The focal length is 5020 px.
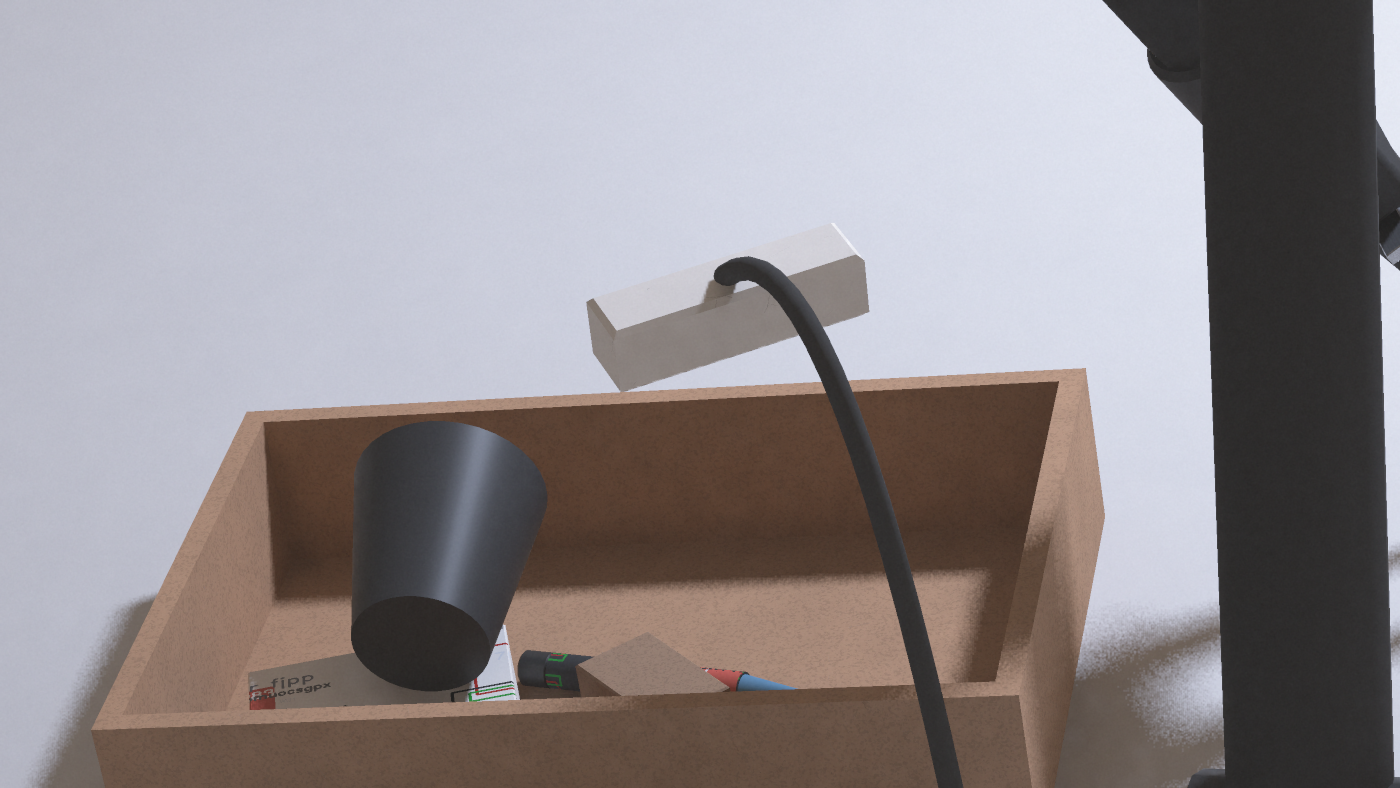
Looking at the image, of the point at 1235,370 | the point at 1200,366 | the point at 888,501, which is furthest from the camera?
the point at 1200,366

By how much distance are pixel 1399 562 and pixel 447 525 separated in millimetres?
408

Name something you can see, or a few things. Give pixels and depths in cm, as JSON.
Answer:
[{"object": "cup", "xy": [438, 550], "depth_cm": 206.2}]

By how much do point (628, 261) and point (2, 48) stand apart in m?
0.522

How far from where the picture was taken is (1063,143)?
2.539 meters

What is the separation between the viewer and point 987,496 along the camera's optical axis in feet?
7.222

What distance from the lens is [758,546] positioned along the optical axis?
2.226 meters

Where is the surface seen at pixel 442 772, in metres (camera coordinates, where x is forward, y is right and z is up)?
(2.015, -0.103, -0.152)

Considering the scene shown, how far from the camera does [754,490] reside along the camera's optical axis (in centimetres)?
222.0

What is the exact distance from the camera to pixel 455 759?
2.011 meters

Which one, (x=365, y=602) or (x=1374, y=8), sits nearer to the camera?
(x=365, y=602)

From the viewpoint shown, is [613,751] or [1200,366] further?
[1200,366]

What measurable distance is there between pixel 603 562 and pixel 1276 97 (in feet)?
2.040

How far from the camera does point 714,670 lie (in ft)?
6.924

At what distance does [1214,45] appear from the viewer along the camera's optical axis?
1697mm

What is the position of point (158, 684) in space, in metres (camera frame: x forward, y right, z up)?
(2.087, -0.225, -0.121)

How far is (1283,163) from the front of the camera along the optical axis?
169.0 cm

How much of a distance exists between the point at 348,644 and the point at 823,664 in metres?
0.220
